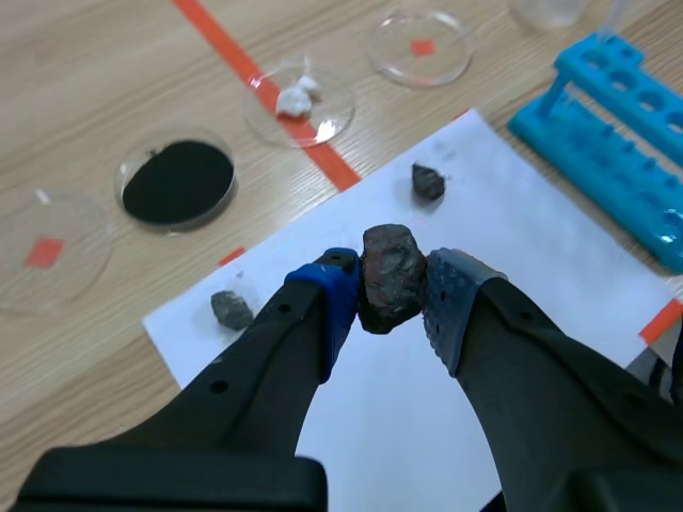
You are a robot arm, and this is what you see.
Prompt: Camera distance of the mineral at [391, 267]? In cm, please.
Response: 14.4

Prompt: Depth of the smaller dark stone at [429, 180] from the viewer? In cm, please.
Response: 29.3

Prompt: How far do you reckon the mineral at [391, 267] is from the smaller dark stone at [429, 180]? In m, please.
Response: 0.166

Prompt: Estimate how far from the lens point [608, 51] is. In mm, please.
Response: 271

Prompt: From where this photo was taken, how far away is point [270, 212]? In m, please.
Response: 0.300

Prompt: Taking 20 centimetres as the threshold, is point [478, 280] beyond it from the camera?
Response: Nope

